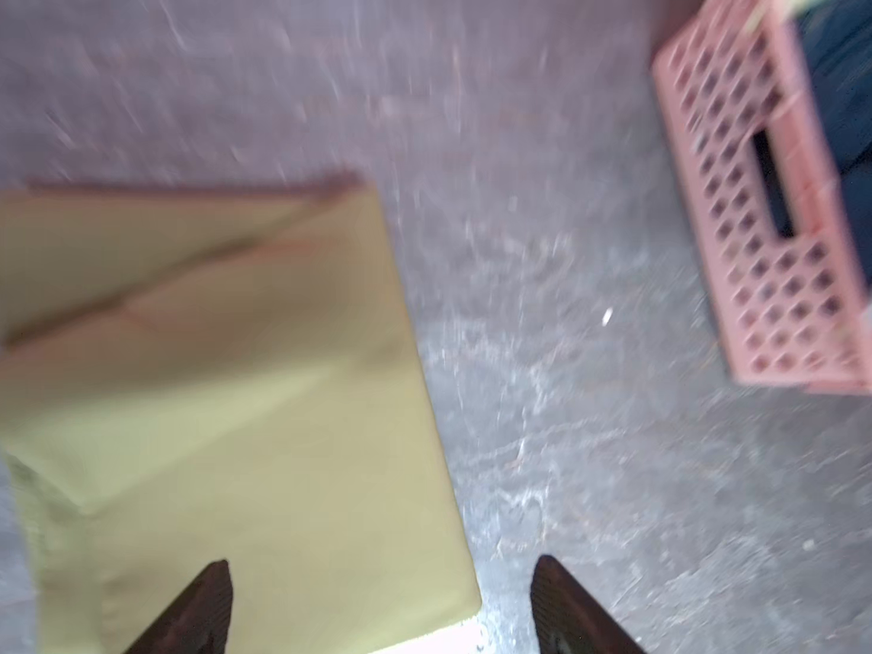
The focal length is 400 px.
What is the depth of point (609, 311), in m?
0.278
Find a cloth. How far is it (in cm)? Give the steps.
Pixel: (202, 401)
Opposite edges: (11, 478), (421, 373)
Span in pixels = sqrt((421 - 11)^2 + (478 - 373)^2) = 423 px
Real span: about 19.8 cm
Depth = focal length * real span / span in pixels = 400 * 19.8 / 423 = 18.7 cm
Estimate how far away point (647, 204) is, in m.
0.293
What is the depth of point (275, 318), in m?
0.192
